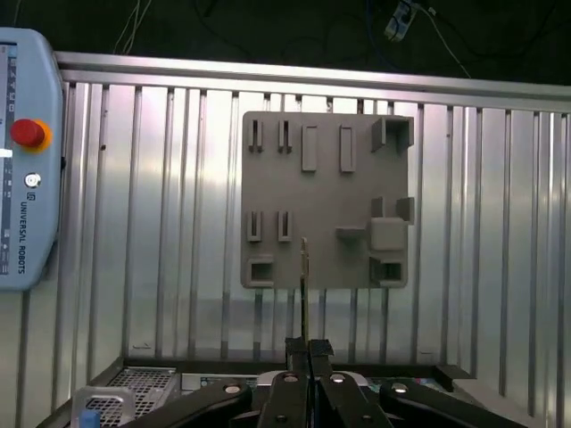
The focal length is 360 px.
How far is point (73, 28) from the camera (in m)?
1.258
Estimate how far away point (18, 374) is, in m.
0.412
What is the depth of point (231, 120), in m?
0.443
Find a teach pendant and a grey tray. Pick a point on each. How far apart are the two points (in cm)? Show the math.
Teach pendant: pixel (27, 160), depth ≈ 39.1 cm
Grey tray: pixel (326, 135), depth ≈ 44.0 cm
Gap in the image plane ≈ 34.3 cm
Depth gap = 44.0 - 39.1 = 4.9 cm
Total distance = sqrt(gap in the image plane^2 + depth gap^2) = sqrt(34.3^2 + 4.9^2) = 34.6 cm
